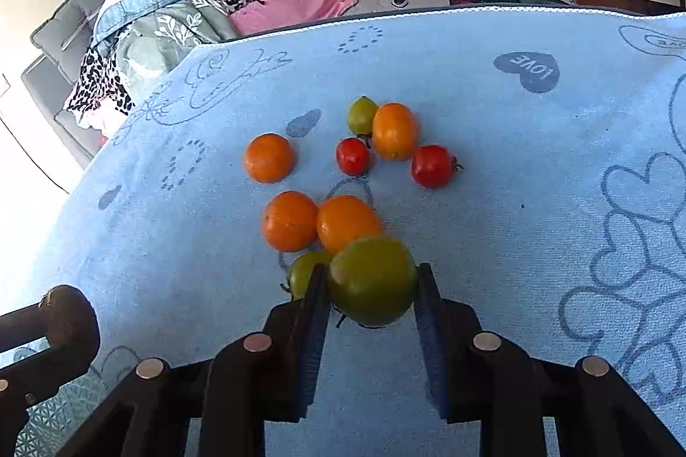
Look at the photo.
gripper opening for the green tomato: 2.7 cm
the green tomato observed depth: 10.7 cm
